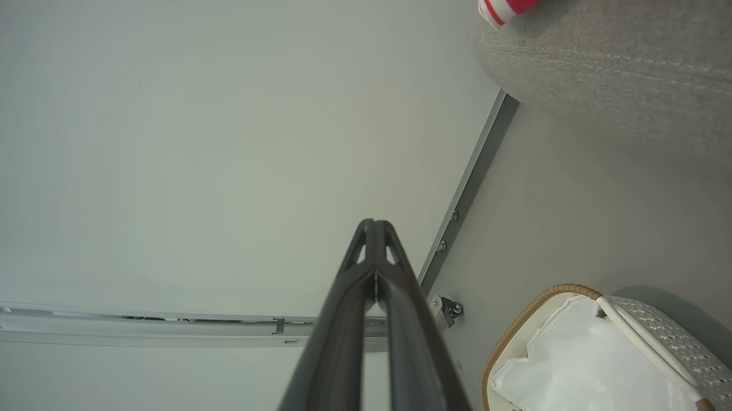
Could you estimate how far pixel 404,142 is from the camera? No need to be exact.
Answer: 64 cm
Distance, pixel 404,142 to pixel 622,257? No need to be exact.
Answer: 44 cm
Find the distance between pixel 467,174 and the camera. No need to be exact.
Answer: 71 cm
